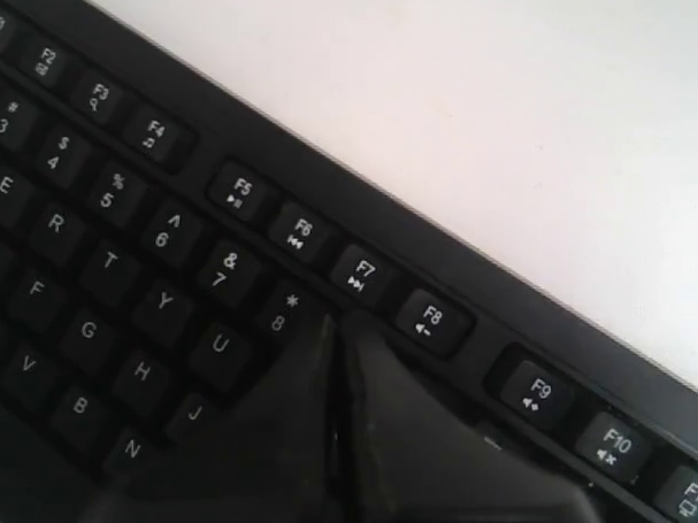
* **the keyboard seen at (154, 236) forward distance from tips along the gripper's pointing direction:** 4.2 cm
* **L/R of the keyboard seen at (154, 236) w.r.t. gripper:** Left
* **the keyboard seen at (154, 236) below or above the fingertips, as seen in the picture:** Above
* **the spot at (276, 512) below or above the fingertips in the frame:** Below
